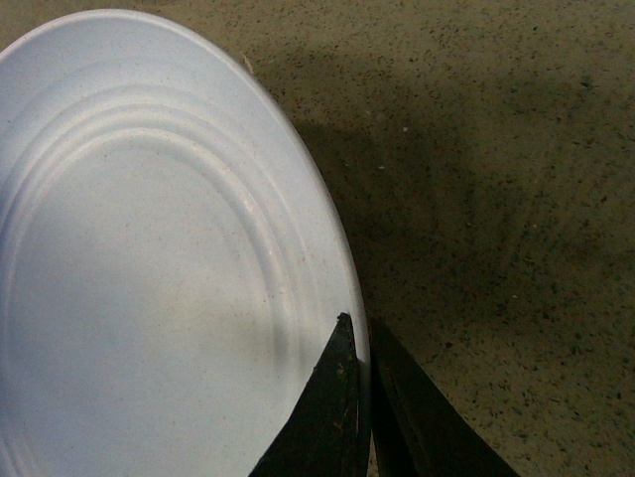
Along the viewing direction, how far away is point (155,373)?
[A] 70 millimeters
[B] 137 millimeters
[B] 137 millimeters
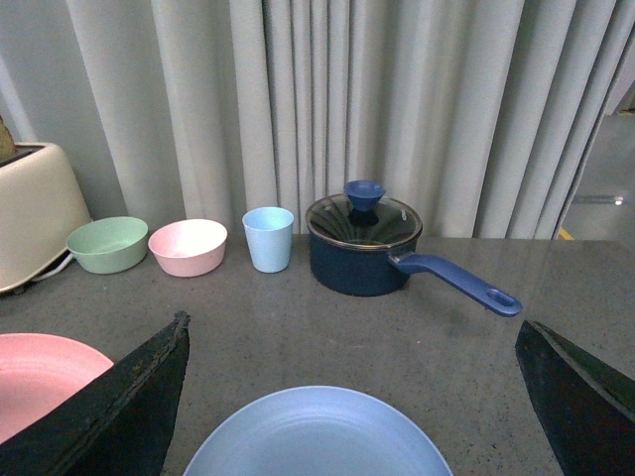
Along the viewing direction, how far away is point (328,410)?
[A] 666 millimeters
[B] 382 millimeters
[B] 382 millimeters
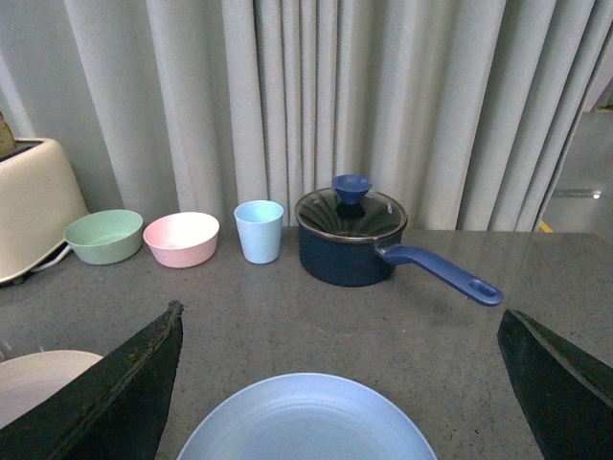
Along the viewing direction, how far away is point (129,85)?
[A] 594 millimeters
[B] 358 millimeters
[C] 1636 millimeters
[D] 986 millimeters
[A] 594 millimeters
